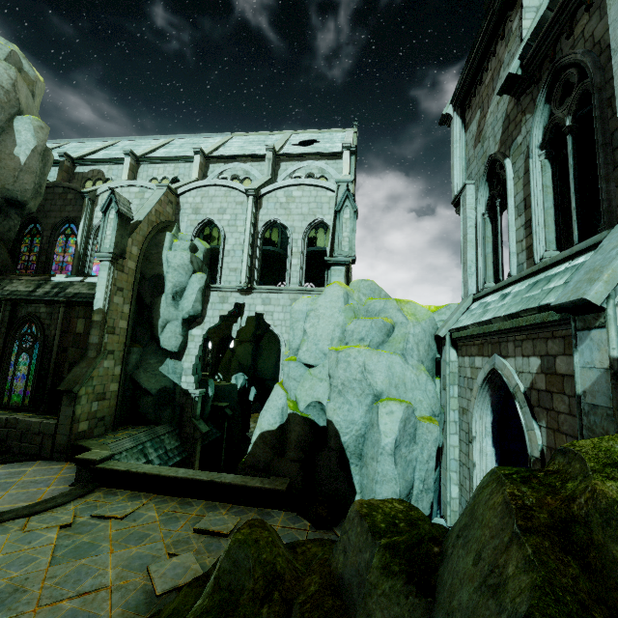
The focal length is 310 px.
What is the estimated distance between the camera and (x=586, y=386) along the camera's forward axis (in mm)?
4336

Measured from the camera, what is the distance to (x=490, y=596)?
2193 millimetres

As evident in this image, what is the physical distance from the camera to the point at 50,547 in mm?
7785

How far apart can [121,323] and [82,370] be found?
2.94 metres

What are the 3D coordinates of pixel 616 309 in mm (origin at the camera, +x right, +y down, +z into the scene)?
(3973, 6, 3992)

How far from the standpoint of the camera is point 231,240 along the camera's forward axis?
20.1 m

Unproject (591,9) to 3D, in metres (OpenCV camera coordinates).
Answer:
(5.47, -5.81, 5.98)

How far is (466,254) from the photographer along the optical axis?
11.2 m

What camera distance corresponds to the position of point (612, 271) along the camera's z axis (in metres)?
4.00

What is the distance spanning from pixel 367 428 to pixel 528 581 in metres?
8.31

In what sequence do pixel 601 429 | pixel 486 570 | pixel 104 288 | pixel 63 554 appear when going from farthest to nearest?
1. pixel 104 288
2. pixel 63 554
3. pixel 601 429
4. pixel 486 570

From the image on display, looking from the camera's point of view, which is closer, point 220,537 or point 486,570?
point 486,570

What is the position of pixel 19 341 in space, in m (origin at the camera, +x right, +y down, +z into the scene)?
(-15.38, 1.72, 16.44)

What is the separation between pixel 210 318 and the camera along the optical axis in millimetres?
19219

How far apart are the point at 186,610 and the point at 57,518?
645cm

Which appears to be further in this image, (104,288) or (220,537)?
(104,288)

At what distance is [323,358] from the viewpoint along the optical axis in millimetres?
12211

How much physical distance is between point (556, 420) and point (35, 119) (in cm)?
2848

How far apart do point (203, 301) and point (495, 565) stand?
738 inches

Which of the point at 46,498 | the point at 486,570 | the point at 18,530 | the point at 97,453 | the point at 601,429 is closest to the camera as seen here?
the point at 486,570

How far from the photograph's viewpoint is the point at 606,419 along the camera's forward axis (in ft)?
13.0

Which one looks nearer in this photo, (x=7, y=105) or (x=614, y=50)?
(x=614, y=50)

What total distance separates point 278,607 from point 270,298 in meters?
15.6
